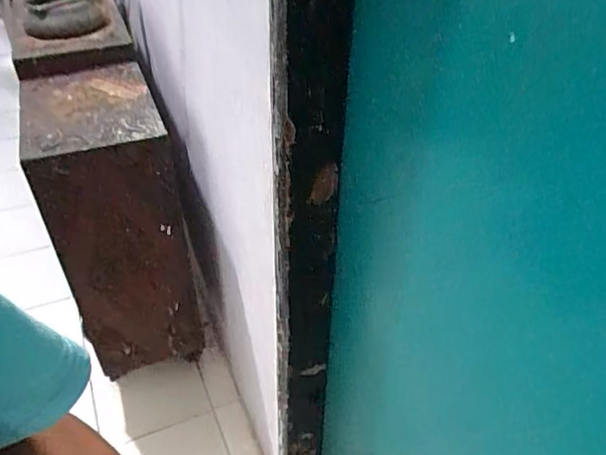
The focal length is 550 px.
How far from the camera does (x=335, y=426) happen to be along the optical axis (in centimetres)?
101.3

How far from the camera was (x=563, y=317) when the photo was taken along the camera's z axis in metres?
0.78

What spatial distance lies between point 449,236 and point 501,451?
420mm

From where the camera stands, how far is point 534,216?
705mm

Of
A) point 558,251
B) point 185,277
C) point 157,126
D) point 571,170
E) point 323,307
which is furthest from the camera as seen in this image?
point 185,277

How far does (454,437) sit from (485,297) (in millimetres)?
289

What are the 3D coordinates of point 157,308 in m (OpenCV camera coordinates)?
(-0.353, 0.198, 1.345)

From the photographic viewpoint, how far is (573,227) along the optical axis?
0.70 m

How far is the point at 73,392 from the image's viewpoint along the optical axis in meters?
0.30

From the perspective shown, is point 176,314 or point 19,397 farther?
point 176,314

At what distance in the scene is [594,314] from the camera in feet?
2.47

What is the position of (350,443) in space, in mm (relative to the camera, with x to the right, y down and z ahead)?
(88, 395, 1014)

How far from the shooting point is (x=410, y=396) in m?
0.96

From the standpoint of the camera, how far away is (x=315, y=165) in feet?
2.31

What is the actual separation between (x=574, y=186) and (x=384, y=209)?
23.0 cm

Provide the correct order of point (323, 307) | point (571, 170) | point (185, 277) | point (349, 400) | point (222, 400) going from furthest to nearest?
point (222, 400) > point (185, 277) > point (349, 400) > point (323, 307) > point (571, 170)

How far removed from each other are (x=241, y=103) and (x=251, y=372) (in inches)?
30.33

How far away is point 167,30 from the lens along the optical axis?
127.5 cm

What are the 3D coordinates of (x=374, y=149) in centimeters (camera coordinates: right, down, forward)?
(8.2, -9.0, 64.2)

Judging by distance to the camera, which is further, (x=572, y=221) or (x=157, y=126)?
(x=157, y=126)

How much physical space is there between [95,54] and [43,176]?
43.8 cm

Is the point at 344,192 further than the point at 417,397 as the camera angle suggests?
No

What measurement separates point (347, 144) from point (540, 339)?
43.2 centimetres
